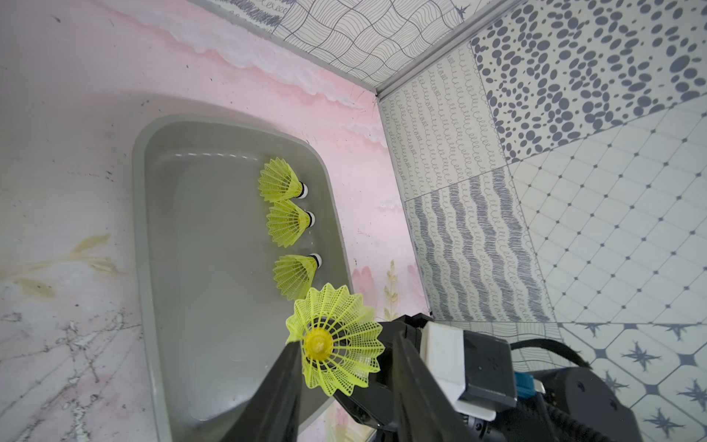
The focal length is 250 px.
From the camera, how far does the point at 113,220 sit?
251 millimetres

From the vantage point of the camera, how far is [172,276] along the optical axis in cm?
27.5

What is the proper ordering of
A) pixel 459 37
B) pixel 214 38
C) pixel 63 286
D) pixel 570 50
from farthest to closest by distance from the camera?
pixel 459 37 > pixel 570 50 > pixel 214 38 > pixel 63 286

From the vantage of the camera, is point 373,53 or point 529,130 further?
point 373,53

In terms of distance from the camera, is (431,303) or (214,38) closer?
(214,38)

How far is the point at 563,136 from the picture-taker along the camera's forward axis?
1.754 ft

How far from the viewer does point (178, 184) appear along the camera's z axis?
30.0cm

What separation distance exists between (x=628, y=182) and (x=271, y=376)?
2.258 feet

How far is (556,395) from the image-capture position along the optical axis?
172 mm

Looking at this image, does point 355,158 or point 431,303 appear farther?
point 431,303

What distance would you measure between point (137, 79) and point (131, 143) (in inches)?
3.18

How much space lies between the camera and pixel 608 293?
51.3 centimetres

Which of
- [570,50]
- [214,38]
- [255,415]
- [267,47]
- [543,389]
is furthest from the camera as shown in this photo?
[570,50]

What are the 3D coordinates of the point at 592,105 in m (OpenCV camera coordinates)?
(0.477, -0.216, 0.503)

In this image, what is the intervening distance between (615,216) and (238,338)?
2.284 feet

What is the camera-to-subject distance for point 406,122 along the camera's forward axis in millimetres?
769

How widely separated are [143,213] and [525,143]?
0.706 metres

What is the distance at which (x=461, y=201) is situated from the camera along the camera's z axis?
2.234 ft

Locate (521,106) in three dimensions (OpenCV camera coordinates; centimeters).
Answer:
(38.7, -24.8, 57.8)

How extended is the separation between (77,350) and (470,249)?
0.725 metres

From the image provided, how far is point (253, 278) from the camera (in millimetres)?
345

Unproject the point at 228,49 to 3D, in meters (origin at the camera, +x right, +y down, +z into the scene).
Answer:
(-0.206, -0.265, 0.398)

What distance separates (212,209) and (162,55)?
20.4 cm
